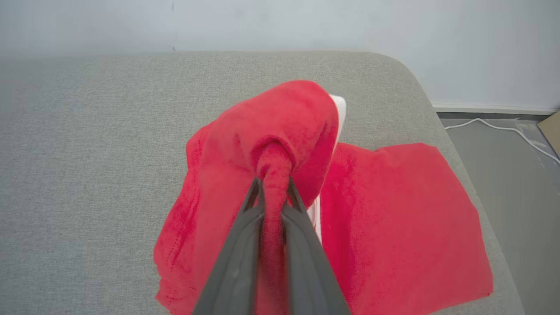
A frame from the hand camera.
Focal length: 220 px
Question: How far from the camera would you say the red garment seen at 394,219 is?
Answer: 196 mm.

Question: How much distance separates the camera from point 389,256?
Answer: 182 mm.

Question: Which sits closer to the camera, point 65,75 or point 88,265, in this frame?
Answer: Point 88,265.

